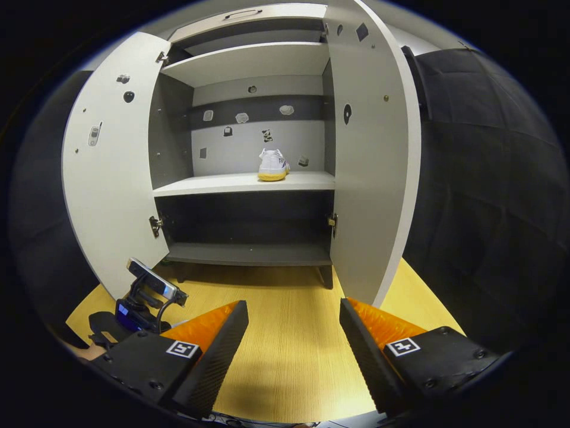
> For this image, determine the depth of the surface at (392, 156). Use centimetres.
around 16.2 cm
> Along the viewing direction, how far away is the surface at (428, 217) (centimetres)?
around 81.8 cm
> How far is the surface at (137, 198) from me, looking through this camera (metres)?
around 0.365 m
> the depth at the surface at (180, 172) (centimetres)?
around 58.9 cm
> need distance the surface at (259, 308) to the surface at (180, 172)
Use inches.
around 22.0 in
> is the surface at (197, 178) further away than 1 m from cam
no
